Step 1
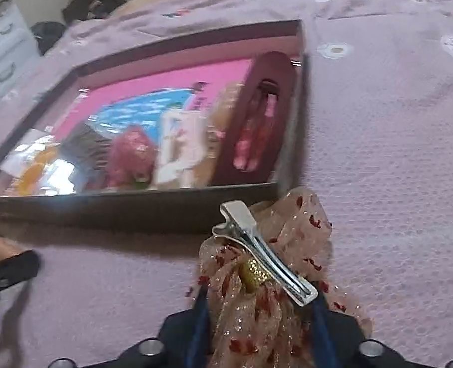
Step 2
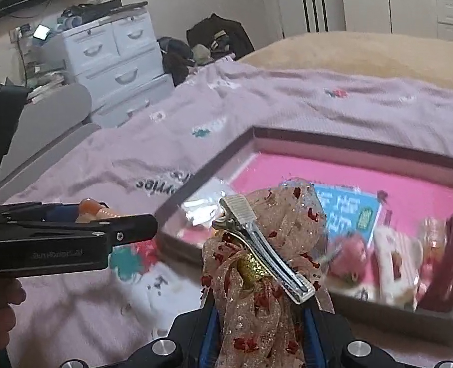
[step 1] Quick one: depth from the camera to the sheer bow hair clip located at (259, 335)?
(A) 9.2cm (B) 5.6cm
(A)
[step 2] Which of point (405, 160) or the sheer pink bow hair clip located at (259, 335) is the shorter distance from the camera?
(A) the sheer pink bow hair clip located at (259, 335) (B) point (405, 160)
(A)
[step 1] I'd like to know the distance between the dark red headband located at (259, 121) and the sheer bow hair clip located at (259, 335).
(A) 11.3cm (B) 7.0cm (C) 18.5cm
(A)
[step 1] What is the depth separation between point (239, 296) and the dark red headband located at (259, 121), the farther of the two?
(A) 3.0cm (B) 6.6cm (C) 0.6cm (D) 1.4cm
(B)
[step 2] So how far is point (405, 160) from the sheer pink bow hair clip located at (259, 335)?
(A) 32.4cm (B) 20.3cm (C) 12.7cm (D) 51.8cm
(A)
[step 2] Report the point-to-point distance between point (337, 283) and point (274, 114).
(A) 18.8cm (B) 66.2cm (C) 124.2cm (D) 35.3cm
(D)
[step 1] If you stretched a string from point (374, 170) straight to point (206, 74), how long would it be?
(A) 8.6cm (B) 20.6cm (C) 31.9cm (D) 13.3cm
(B)
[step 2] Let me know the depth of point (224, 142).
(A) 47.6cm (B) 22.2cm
(A)
